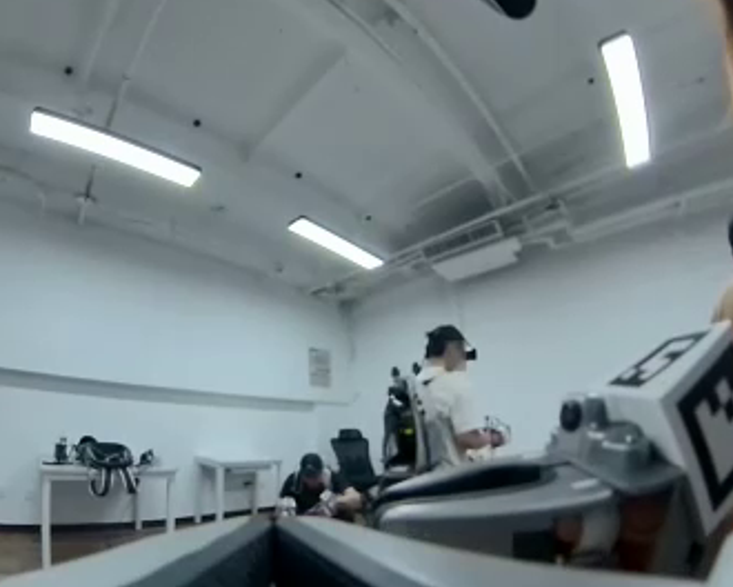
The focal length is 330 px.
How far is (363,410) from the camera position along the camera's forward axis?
4.391 m

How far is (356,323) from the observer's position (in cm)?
490.7

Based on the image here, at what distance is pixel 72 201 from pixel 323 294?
3.153m

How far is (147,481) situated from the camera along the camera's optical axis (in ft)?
7.052

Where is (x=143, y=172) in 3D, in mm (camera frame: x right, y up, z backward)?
(-1785, 1113, -2384)

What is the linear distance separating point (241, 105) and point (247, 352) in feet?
7.801

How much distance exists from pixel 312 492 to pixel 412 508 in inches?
89.86

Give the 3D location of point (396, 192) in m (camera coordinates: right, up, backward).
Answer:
(0.308, 0.978, -3.378)

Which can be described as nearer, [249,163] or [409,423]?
[409,423]

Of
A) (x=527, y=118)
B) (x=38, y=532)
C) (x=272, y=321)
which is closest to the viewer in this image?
(x=38, y=532)

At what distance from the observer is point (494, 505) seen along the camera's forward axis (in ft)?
0.414

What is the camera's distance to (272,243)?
11.869 feet

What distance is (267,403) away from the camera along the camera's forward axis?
3.436m

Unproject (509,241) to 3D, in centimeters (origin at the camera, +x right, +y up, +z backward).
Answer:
(133.7, 49.7, -324.8)

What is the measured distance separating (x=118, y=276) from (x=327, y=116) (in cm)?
223.8

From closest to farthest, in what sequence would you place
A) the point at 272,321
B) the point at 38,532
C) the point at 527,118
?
the point at 38,532, the point at 527,118, the point at 272,321

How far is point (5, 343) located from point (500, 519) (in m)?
3.095

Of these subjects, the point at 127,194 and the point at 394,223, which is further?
the point at 394,223

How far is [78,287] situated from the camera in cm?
216.6

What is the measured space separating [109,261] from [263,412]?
2236 millimetres

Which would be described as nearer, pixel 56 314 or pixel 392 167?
pixel 56 314

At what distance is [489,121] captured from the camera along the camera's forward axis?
2.557 metres

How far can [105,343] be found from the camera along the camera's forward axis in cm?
223.2
